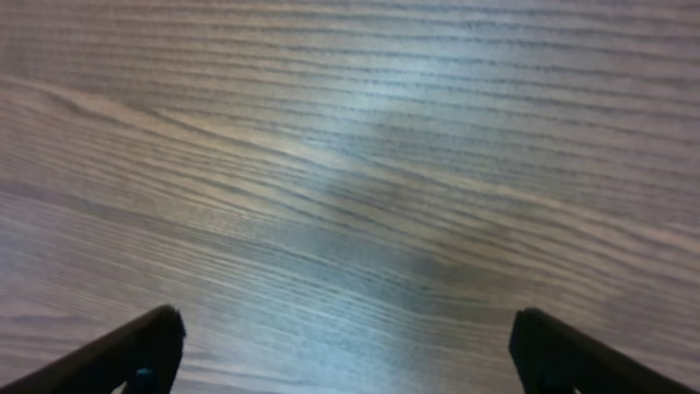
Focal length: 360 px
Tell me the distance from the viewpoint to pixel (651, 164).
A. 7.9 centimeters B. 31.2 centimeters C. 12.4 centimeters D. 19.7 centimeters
D.
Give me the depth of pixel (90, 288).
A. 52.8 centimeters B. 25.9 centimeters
B.
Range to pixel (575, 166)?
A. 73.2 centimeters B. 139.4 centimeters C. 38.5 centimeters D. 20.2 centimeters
D.
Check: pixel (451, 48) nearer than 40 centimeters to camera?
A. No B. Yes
B.
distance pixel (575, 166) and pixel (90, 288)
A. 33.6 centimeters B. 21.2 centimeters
A.
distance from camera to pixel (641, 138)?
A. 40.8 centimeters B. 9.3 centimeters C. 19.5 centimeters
C.
